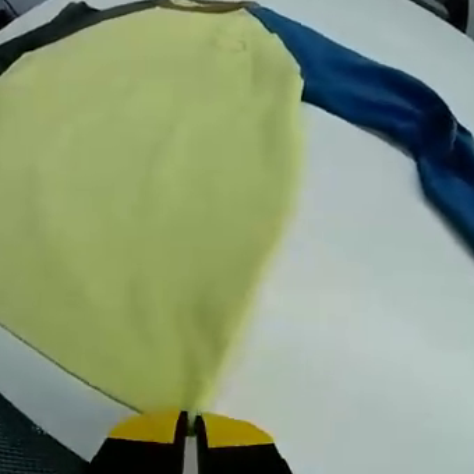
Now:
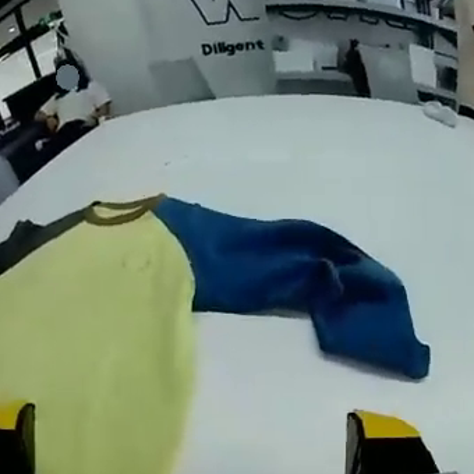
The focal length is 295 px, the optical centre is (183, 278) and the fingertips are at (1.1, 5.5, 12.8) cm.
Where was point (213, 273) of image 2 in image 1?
[322, 78]
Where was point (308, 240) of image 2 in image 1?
[417, 94]
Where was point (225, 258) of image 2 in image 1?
[332, 70]
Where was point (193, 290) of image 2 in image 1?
[301, 82]
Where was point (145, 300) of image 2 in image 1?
[241, 77]
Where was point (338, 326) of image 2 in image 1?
[440, 181]
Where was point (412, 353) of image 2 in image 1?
out of view
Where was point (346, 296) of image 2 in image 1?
[450, 158]
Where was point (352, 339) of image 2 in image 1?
[450, 200]
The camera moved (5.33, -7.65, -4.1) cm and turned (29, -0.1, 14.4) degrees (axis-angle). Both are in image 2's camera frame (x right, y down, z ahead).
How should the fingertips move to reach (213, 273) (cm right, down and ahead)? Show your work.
Match in image 1: (322, 78)
Lens distortion: too large to triangulate
Depth by eye: about 28.8 cm
Right of the camera = (x - centre x) * depth / focal length = (213 - 183) * 28.8 / 295 = 2.9 cm
Down from the camera = (y - centre y) * depth / focal length = (273 - 278) * 28.8 / 295 = -0.5 cm
Offset = (right, down, depth) - fingertips = (2.9, -0.5, 28.8) - (1.1, 5.5, 12.8) = (1.8, -6.0, 16.0) cm
Between the fingers? no
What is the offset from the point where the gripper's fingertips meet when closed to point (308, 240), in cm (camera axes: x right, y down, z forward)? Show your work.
Match in image 1: (417, 94)
Lens distortion: too large to triangulate
Depth by eye: about 27.9 cm
Right of the camera: about 12.7 cm
Down from the camera: about -3.9 cm
Offset = (right, down, depth) - fingertips = (12.7, -3.9, 27.9) - (1.1, 5.5, 12.8) = (11.6, -9.4, 15.1) cm
Between the fingers? no
